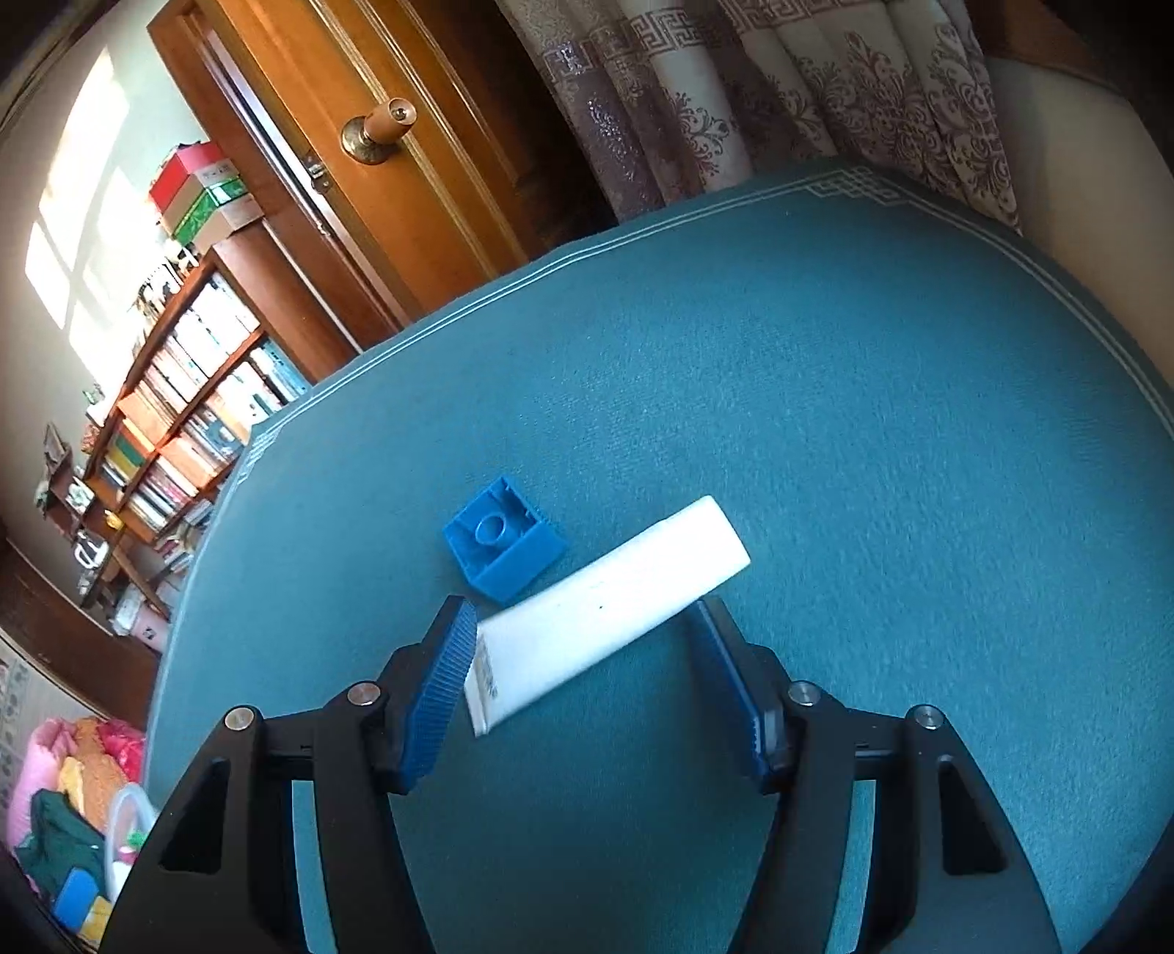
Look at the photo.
From this photo, how wide is the blue building brick? No need to be exact. Reply in plain English. From the image, the width of the blue building brick is estimated at 32 mm.
Estimate depth: the white tube. No need to be exact. Reply in plain English. The distance from the camera to the white tube is 127 mm.
Work out how far the teal mat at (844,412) is from the white tube at (610,613). No need to be exact. Reply in plain English. Measured point to point, the teal mat and the white tube are 109 mm apart.
Compute the depth of the blue building brick in camera coordinates. No need to be exact. Reply in plain English. The depth of the blue building brick is 148 mm.
